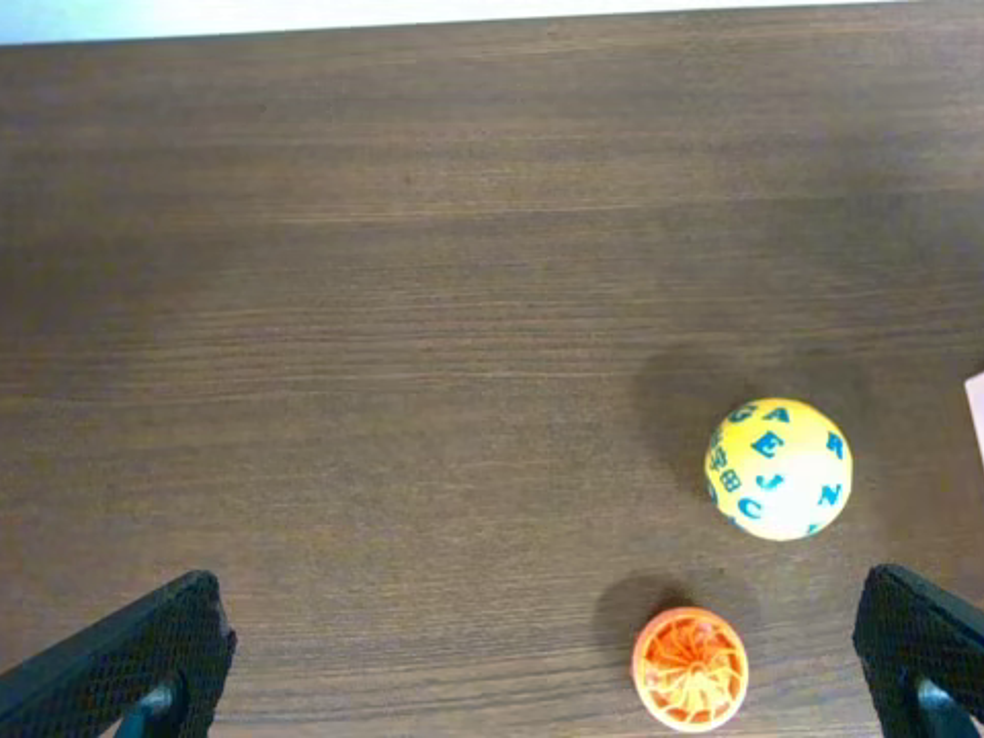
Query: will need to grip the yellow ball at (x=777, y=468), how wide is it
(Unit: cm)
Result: About 6.3 cm
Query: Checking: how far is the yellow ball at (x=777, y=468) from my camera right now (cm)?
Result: About 29.0 cm
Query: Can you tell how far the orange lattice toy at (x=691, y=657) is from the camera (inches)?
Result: About 11.7 in
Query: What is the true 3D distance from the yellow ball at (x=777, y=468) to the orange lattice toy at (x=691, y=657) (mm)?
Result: About 94 mm
